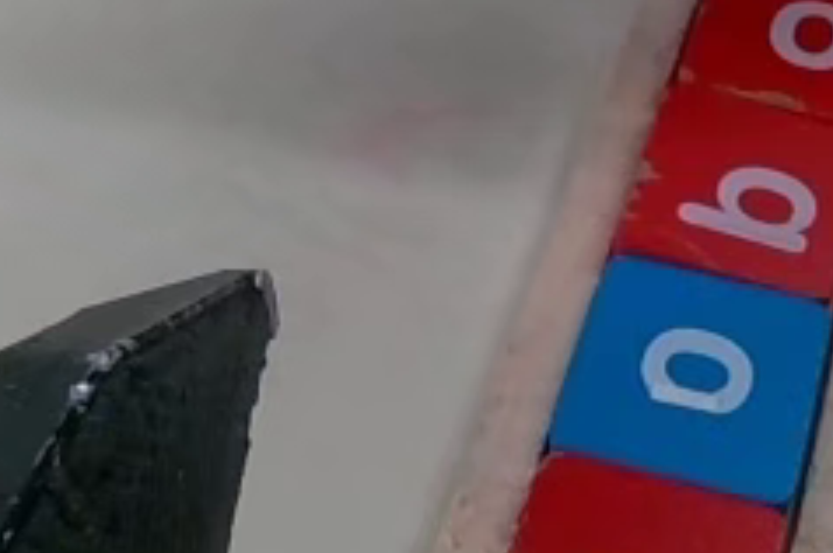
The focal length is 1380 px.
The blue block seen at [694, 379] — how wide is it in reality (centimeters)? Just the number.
2.9
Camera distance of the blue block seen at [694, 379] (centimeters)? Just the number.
16.3
